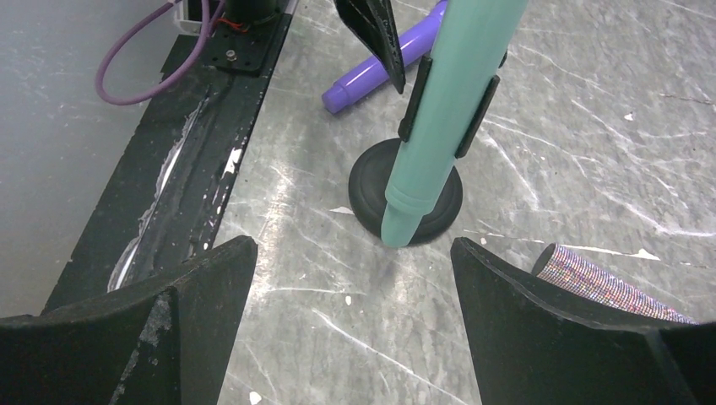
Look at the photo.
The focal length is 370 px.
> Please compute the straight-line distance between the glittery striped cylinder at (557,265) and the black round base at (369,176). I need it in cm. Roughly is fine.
I'd say 19 cm.
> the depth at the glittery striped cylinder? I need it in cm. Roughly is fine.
Around 31 cm.
